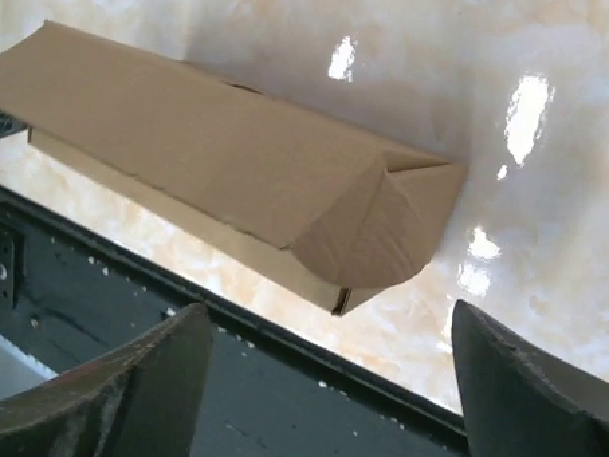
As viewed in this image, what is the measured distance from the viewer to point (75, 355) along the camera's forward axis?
16.66 inches

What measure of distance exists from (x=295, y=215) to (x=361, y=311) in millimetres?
150

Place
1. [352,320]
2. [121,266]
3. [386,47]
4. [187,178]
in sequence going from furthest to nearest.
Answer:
[121,266] → [352,320] → [386,47] → [187,178]

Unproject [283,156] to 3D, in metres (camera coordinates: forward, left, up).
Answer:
(0.163, 0.006, 0.022)

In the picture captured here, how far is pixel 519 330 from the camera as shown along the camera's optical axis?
0.241 meters

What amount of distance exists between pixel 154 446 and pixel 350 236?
81mm

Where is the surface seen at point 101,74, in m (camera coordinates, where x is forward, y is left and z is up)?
(0.206, 0.077, 0.058)

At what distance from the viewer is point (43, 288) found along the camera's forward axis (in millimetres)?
434

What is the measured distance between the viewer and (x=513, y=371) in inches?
3.67

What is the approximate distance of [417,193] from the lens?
0.190m

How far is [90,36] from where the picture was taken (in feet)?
0.748

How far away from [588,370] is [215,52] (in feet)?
0.840

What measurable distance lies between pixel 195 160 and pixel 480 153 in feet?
0.443

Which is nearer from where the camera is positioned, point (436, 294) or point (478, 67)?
point (478, 67)

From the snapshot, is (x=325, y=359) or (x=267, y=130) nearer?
(x=267, y=130)

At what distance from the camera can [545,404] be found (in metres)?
0.079

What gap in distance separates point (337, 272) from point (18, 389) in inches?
17.26

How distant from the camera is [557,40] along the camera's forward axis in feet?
0.694

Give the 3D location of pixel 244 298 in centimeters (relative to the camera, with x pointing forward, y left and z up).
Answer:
(32.9, 3.6, -4.3)

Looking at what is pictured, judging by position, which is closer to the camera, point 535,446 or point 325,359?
point 535,446

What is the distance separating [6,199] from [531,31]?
0.420 metres

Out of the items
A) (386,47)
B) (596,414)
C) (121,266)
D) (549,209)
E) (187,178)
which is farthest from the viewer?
(121,266)

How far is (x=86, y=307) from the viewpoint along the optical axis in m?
0.409
